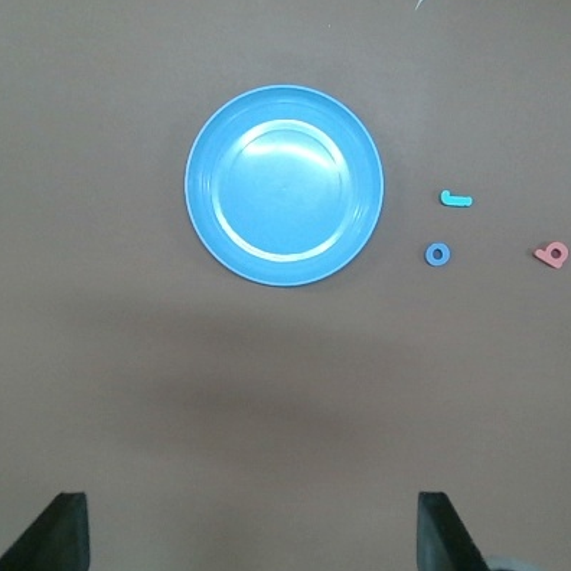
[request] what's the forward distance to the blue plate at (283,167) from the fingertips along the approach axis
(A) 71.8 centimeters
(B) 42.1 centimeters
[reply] B
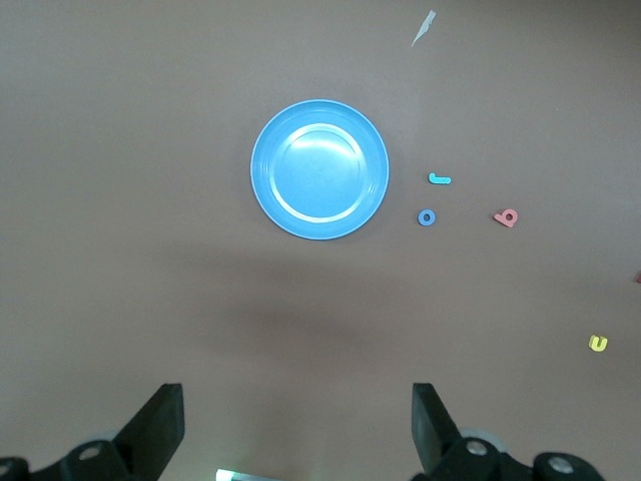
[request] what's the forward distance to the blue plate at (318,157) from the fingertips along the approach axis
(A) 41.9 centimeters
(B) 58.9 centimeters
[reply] A
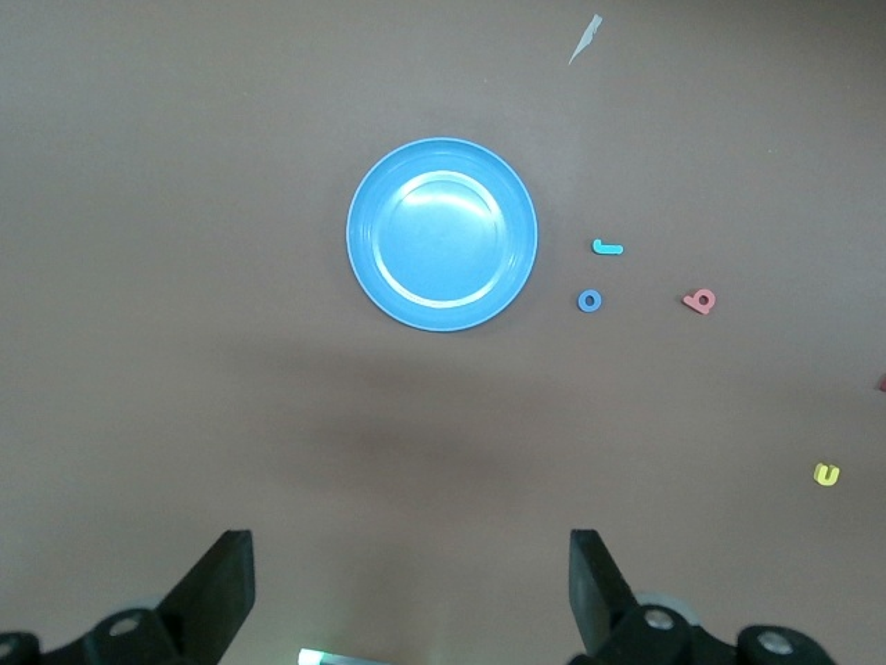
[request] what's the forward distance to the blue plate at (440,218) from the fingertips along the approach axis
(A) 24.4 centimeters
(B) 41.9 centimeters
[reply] B
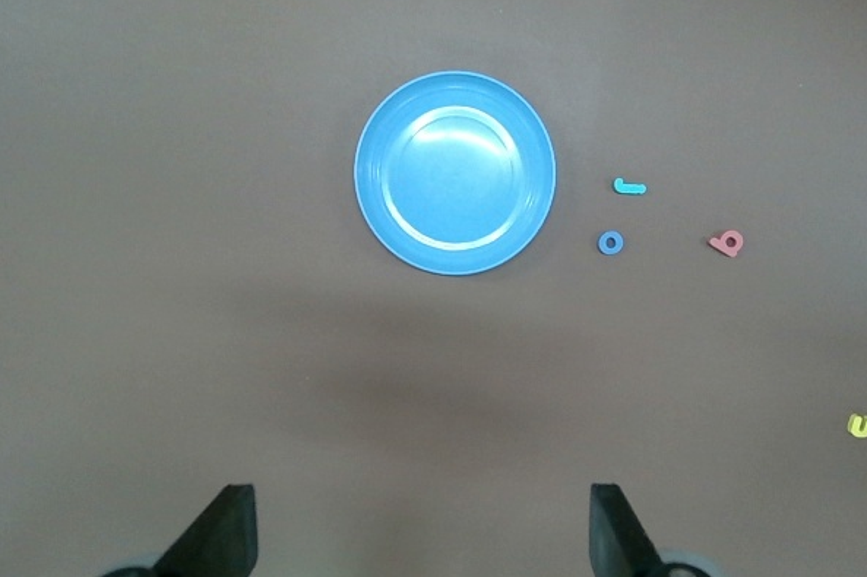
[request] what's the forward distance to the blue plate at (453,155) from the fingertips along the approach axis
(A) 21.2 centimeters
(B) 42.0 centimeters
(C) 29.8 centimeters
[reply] B
